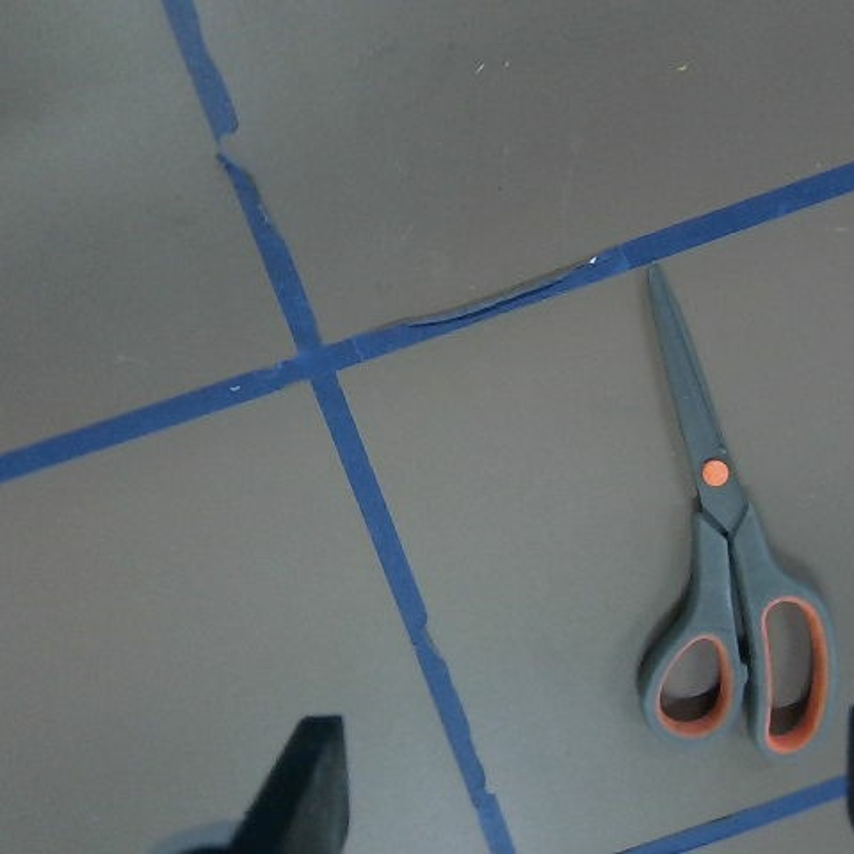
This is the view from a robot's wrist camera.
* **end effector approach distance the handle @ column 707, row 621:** 15.8 cm.
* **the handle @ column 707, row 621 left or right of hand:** Right.
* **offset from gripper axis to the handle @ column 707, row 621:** 5.6 cm right / 3.6 cm down.
